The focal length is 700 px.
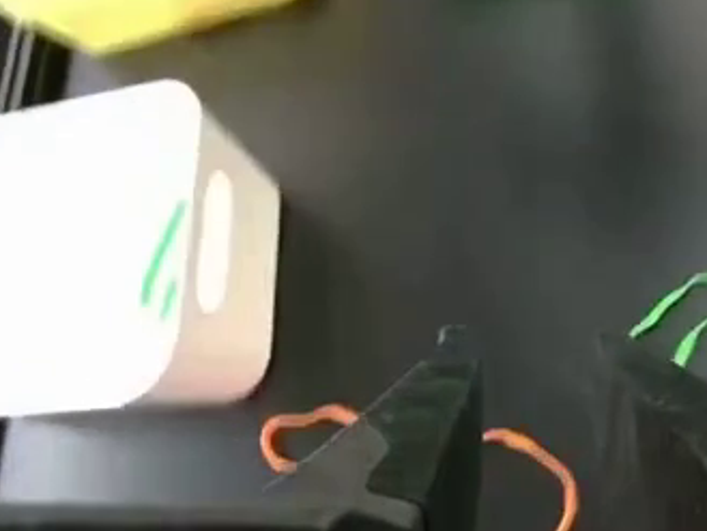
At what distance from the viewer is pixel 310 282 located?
365 mm

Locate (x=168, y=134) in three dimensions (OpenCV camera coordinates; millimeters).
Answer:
(-87, -64, 354)

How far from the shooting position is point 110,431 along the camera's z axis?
1.293 feet

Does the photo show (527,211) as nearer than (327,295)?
Yes

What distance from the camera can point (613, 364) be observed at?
9.0 cm

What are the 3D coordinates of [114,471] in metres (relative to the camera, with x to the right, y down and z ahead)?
(-0.119, 0.105, 0.385)

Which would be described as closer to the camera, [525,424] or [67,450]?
[525,424]

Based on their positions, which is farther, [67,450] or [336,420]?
[67,450]

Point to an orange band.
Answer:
[512,486]

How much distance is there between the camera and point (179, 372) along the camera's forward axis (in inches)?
11.73

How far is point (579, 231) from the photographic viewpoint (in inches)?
12.17

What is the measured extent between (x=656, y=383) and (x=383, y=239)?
0.28 m

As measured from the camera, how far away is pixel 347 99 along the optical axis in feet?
1.27

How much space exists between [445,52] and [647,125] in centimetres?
11.7

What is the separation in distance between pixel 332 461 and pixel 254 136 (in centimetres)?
35.6

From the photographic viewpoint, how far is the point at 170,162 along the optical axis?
38.7 centimetres

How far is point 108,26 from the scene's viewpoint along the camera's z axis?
17.63 inches

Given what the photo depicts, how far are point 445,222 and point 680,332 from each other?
122mm
